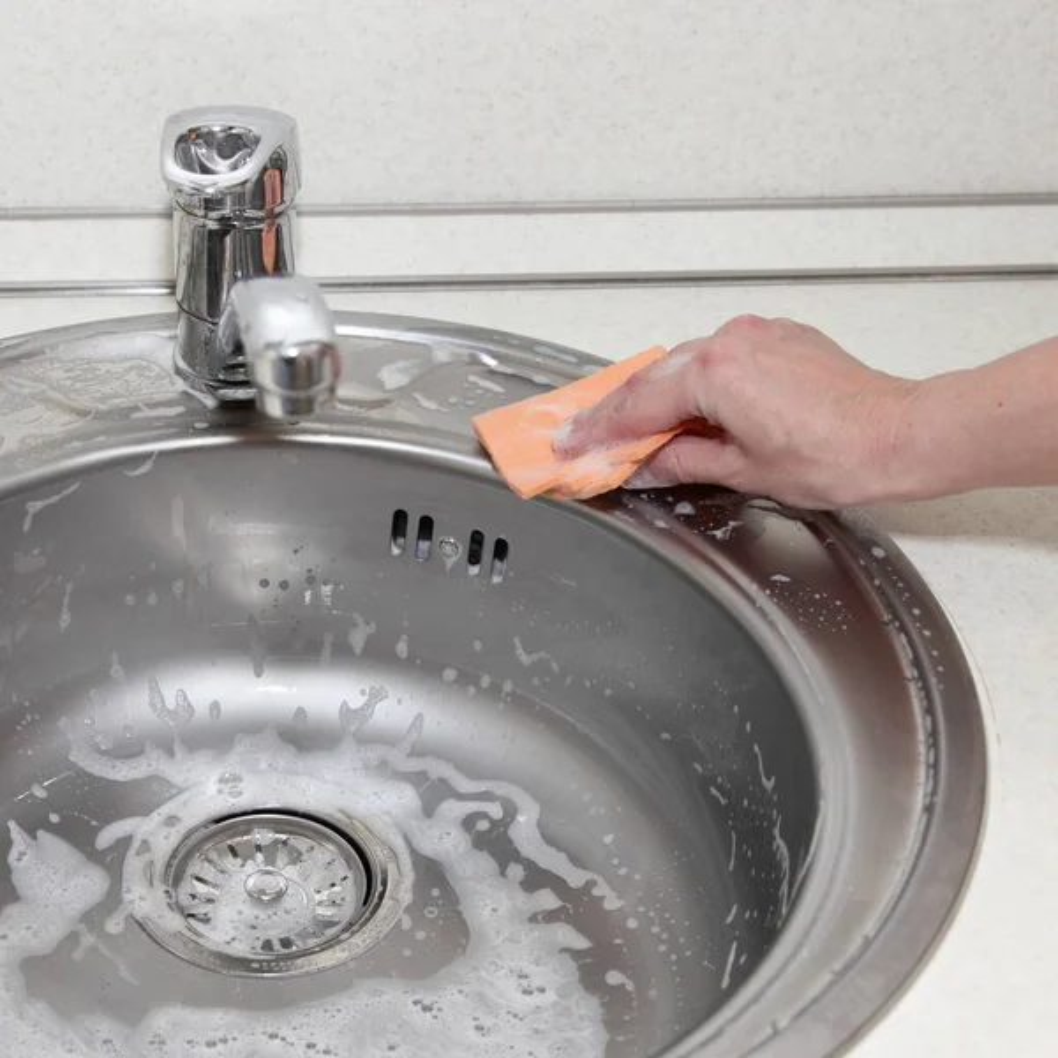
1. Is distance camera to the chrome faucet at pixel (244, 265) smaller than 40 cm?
no
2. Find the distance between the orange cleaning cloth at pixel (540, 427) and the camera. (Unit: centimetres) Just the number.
90.1
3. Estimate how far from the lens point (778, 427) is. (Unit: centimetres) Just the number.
83.9
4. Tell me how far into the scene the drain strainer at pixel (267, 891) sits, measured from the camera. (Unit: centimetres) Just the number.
91.0
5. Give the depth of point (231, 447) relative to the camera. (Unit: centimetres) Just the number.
92.2
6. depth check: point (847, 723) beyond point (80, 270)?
no
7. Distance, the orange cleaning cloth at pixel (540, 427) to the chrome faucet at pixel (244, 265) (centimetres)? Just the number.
13.7
